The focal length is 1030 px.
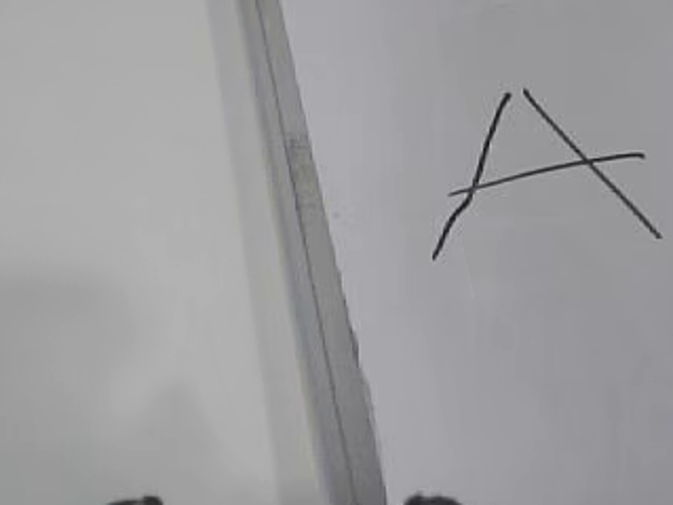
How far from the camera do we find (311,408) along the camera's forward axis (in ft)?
1.293

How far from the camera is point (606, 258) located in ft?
1.434

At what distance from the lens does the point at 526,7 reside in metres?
0.535

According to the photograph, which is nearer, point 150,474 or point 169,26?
point 150,474

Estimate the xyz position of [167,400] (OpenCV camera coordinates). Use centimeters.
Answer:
(-6.5, 5.7, 39.5)

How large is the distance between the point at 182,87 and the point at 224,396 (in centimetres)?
18.2

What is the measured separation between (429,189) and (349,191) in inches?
1.38

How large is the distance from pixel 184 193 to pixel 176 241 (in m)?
0.029

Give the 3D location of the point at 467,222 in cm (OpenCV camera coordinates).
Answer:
(5.5, -1.2, 44.8)

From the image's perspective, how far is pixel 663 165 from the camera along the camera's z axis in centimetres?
46.9

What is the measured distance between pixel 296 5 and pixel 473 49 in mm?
94

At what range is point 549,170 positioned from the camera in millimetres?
467

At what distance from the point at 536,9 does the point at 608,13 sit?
0.035 metres

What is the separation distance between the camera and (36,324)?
1.370 ft

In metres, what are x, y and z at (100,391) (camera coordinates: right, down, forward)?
(-0.092, 0.054, 0.397)

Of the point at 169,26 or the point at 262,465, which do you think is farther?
the point at 169,26

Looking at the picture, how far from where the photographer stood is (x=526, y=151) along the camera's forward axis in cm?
47.4

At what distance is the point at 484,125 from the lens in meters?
0.483

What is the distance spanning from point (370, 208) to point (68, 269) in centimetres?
13.2

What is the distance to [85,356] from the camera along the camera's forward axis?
0.408 m
